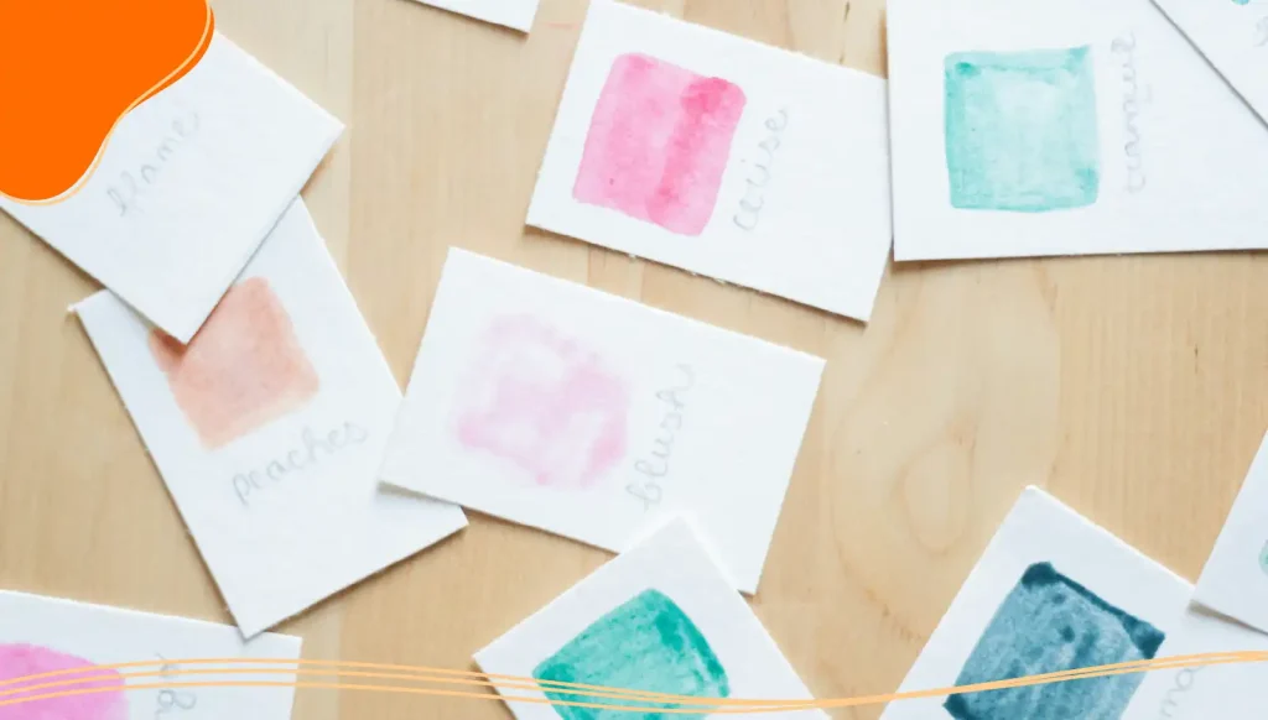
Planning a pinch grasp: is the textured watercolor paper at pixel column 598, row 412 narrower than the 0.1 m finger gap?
yes
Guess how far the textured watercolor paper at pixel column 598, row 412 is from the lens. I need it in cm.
34.7
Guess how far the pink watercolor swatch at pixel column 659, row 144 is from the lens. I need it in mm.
345
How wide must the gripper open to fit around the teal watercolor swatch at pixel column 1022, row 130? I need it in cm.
3.3
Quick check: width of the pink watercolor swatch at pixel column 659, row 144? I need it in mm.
34
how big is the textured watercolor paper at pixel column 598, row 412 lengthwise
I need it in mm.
85
